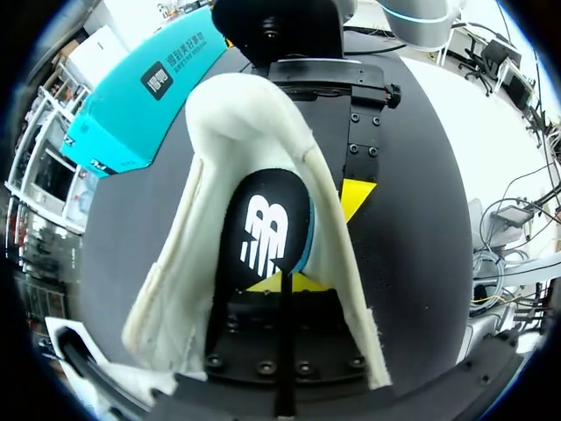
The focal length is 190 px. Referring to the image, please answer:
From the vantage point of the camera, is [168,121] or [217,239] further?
[168,121]

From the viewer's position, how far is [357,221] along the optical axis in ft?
0.462

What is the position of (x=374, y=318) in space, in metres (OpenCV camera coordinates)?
(0.070, 0.087, 0.111)

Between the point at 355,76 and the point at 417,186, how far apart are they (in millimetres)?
114

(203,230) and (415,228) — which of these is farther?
(415,228)

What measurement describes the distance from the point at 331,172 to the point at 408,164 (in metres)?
0.081

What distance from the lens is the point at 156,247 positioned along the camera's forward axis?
0.173 m

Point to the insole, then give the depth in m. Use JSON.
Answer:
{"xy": [265, 229], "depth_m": 0.120}

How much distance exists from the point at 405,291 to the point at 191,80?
454mm

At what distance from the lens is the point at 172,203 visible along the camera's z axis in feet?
0.618

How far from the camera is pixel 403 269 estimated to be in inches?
4.68

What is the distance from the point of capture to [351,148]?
0.327 ft

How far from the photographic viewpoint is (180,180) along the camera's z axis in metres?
0.198

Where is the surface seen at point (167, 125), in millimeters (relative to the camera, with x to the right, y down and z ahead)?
(-196, -136, 244)

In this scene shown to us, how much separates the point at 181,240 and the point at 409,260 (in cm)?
15.9

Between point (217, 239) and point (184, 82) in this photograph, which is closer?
point (217, 239)

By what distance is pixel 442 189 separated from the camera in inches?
5.16

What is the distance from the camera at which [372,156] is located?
97mm
